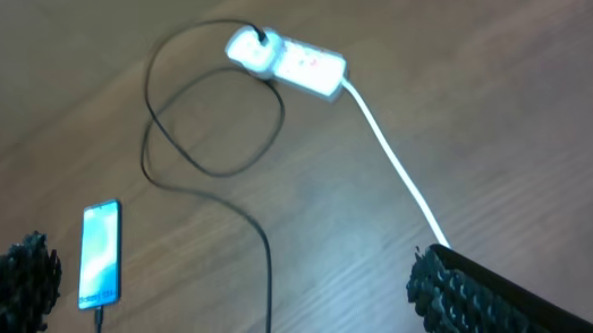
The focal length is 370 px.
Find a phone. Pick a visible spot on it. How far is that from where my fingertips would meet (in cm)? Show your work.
Where the fingertips would meet: at (243, 262), depth ≈ 9.5 cm
Phone: at (100, 281), depth ≈ 56.0 cm
Forward = object depth − fingertip depth = 56.0 − 9.5 = 46.5 cm
Right of the fingertips ≈ -22.0 cm
Down from the fingertips ≈ 20.1 cm
Distance = √(forward² + right² + down²) = √(46.5² + (-22.0)² + 20.1²) = 55.2 cm
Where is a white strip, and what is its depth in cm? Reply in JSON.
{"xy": [349, 87], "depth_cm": 52.8}
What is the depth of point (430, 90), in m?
0.492
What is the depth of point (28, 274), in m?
0.081
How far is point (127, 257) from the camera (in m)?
0.568
